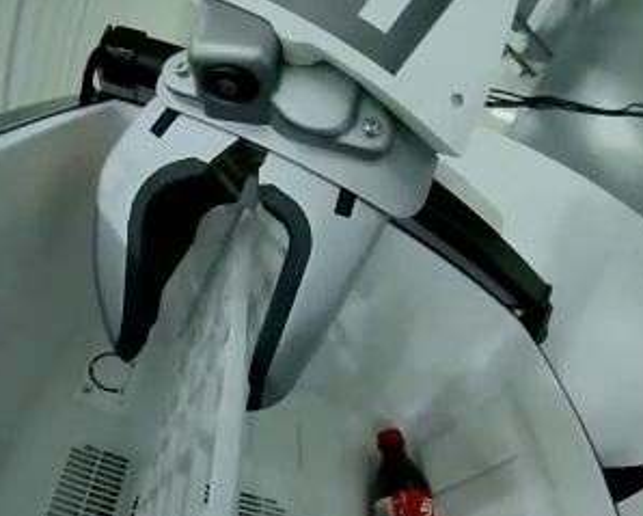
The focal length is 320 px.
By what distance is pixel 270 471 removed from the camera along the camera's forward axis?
25.5 cm

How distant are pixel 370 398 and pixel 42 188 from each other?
0.364 meters

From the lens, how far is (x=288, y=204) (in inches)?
4.93

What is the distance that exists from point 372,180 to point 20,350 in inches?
7.79

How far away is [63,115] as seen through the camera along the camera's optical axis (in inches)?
5.28

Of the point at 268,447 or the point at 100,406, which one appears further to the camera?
the point at 268,447

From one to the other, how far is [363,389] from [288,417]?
3.65 inches

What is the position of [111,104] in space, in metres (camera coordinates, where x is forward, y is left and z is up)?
(0.188, 0.124, 0.111)

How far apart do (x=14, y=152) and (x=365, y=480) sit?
1.277ft

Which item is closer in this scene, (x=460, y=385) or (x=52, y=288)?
(x=52, y=288)

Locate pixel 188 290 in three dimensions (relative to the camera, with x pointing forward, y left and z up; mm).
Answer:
(276, 115, -25)

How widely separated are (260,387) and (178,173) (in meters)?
0.090

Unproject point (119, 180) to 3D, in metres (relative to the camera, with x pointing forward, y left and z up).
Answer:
(0.117, 0.075, 0.036)

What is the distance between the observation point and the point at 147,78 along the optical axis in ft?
0.688

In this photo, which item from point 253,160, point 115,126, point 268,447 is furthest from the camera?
point 268,447

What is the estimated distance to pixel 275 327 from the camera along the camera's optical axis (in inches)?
4.95

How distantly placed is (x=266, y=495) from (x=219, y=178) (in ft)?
0.842

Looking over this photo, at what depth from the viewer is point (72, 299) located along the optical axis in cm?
19.9

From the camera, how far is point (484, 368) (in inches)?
13.11

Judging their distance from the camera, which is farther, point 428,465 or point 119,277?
point 428,465

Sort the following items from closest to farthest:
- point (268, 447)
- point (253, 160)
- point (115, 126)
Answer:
point (253, 160)
point (115, 126)
point (268, 447)

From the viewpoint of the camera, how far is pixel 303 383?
0.343m

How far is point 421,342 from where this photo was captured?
13.16 inches
